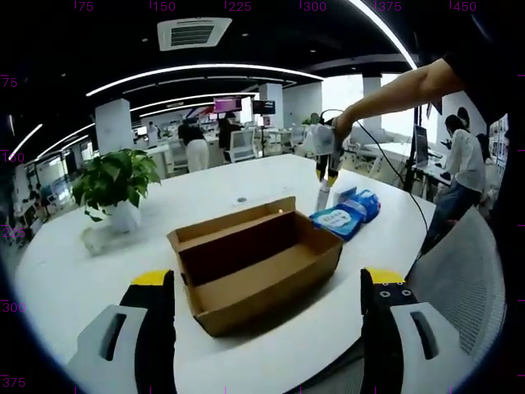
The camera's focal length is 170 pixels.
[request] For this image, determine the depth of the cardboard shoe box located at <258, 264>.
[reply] 0.38 metres
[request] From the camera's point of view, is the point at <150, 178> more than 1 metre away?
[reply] no
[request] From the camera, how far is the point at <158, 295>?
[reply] 0.07 metres
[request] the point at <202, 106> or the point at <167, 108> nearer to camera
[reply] the point at <167, 108>
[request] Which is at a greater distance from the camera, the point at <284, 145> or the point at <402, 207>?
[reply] the point at <284, 145>
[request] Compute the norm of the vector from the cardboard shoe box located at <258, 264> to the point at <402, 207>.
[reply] 0.61 metres
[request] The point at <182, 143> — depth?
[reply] 2.62 metres
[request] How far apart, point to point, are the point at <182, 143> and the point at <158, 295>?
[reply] 3.07 metres
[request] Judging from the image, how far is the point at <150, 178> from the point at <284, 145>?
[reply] 4.22 metres
